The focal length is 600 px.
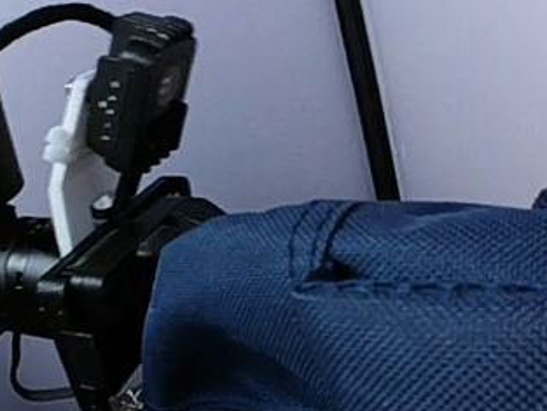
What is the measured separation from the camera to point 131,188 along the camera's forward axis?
0.732ft

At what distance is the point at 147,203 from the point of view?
0.254 m

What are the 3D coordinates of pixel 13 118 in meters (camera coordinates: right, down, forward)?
(-0.329, -0.117, 0.711)

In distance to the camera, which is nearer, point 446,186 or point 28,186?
point 28,186

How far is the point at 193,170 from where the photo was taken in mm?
857

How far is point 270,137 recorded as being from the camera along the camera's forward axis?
910mm

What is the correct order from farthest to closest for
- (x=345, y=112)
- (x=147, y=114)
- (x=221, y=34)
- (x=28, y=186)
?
(x=345, y=112) > (x=221, y=34) > (x=28, y=186) > (x=147, y=114)

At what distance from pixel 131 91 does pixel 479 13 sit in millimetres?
635

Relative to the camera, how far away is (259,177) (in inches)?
35.99

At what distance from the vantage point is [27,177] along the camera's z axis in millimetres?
735

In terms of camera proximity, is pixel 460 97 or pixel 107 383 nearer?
pixel 107 383

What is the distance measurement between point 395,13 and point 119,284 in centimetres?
74.9

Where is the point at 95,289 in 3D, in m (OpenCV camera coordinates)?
(-0.060, 0.027, 0.195)

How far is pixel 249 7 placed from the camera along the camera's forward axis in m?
0.845

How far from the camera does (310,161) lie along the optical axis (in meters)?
0.955

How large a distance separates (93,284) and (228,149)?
2.268 ft

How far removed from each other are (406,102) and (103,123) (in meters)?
0.767

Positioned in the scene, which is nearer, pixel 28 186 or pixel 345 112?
pixel 28 186

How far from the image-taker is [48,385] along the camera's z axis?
797 mm

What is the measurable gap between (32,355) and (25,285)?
0.617 meters

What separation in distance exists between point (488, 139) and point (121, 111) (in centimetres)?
68.3

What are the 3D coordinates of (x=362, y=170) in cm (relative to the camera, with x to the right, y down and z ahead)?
(15.1, -6.0, 101.3)

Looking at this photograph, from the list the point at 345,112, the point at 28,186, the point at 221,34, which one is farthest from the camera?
the point at 345,112
